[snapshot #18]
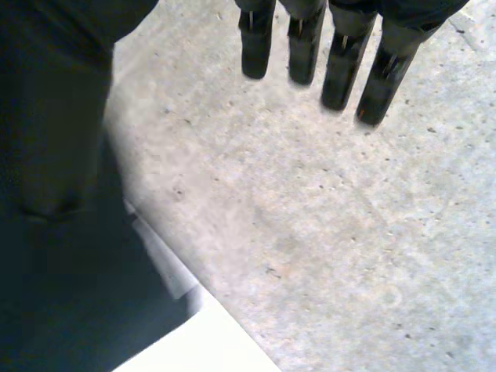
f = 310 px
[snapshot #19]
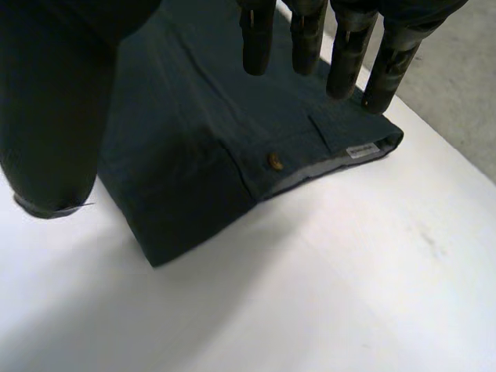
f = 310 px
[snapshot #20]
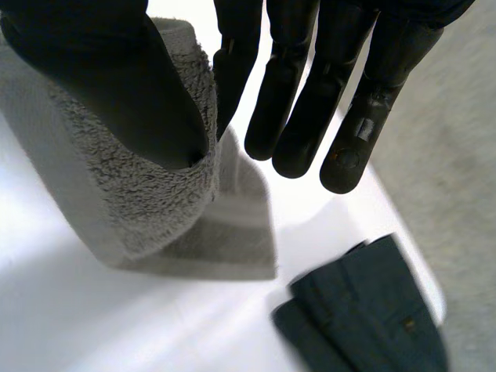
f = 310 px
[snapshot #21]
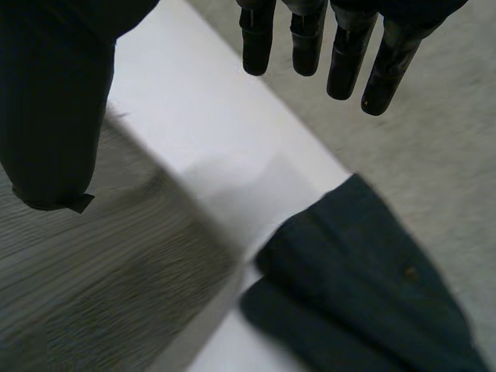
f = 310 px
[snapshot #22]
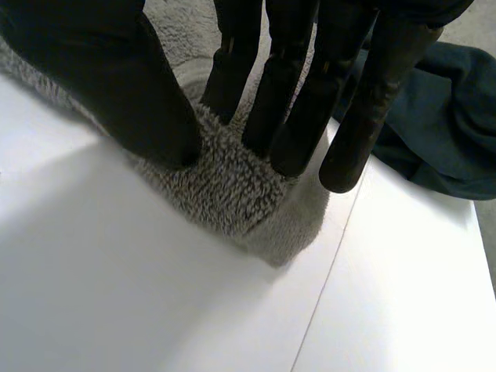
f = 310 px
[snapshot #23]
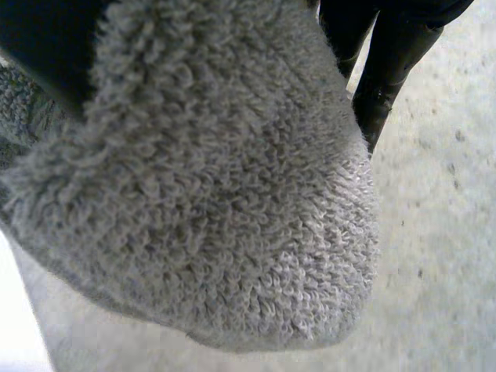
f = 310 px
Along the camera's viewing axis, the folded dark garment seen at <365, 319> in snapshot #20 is 36 centimeters out.
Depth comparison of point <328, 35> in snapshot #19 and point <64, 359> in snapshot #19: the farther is point <328, 35> in snapshot #19.
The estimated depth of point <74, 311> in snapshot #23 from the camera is 41 centimeters.
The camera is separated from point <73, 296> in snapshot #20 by 25 centimeters.
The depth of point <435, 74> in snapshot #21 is 50 centimeters.
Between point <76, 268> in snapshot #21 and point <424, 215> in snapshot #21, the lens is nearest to point <76, 268> in snapshot #21.
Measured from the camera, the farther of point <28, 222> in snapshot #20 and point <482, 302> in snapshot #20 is point <482, 302> in snapshot #20.
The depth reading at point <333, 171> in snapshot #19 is 34 centimeters.
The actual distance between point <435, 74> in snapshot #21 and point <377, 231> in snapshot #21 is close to 33 centimeters.
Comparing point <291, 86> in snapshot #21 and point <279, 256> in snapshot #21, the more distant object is point <291, 86> in snapshot #21.
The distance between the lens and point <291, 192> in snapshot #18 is 50 centimeters.
